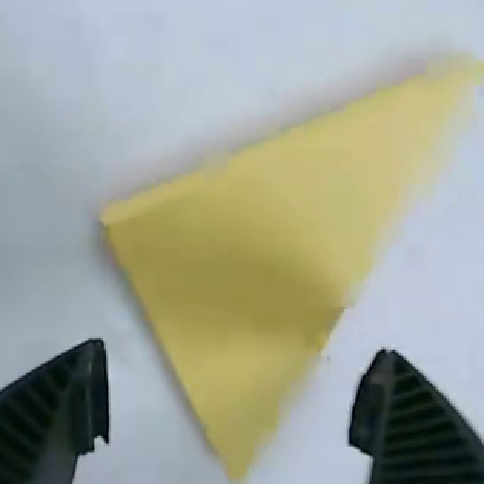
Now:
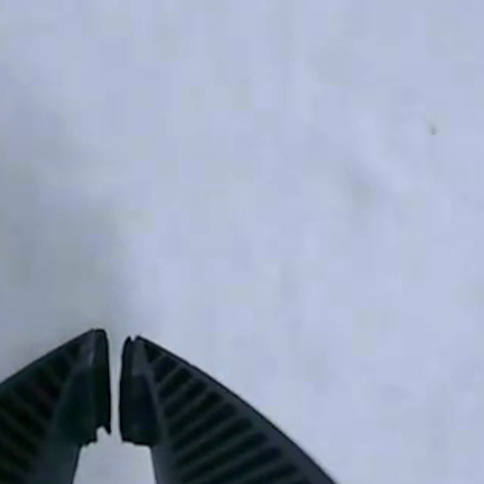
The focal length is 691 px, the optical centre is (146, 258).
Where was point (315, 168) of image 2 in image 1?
[42, 311]
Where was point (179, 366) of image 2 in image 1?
on the gripper
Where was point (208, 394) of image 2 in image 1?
on the gripper
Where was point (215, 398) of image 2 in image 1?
on the gripper
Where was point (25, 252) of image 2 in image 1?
out of view
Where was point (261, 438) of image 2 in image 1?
on the gripper
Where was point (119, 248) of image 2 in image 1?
out of view
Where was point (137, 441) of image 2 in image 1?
on the gripper
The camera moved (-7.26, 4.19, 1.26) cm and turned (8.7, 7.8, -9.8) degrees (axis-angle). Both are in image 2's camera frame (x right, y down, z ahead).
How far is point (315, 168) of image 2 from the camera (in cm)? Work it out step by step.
Match in image 1: (42, 311)
Lens distortion: small
With the camera's turn undone = (42, 311) rotated by (-8.7, -7.8, 9.8) degrees = (-77, 394)
Shift in x = -77 - 315 = -392 px
Pixels from centre = -77 - 146 = -223 px
Depth = (focal length * move right - pixels from centre * move ahead) / shift = (691 * (-7.26) - (-223) * 1.26) / (-392) = (-5016.66 - (-280.98)) / (-392) = -4735.68 / (-392) = 12.1 cm
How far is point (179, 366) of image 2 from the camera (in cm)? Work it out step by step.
Match in image 1: it moves with the camera, so can't triangulate
Depth by eye: about 11.4 cm
